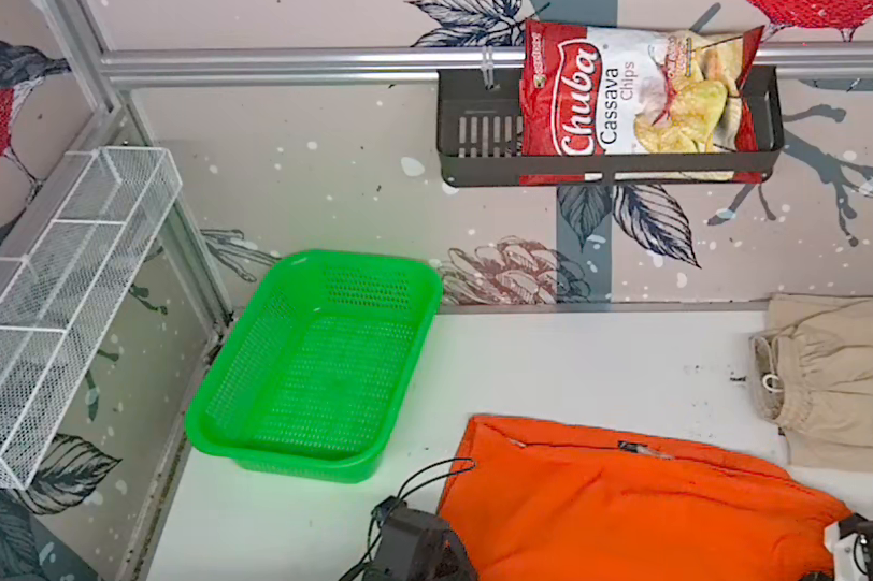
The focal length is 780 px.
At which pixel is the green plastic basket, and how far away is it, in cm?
(316, 378), 115.0 cm
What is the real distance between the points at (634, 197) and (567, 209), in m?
0.101
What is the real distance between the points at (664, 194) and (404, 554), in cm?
66.6
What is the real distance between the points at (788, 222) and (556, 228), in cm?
34.7
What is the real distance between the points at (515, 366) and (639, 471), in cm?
25.6
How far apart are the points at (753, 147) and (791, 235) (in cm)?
30.5
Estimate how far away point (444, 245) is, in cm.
119.7
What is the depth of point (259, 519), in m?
1.000
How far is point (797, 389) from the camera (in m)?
1.063
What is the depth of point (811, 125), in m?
1.037
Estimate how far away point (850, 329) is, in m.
1.169
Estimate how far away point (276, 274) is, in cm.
119.2
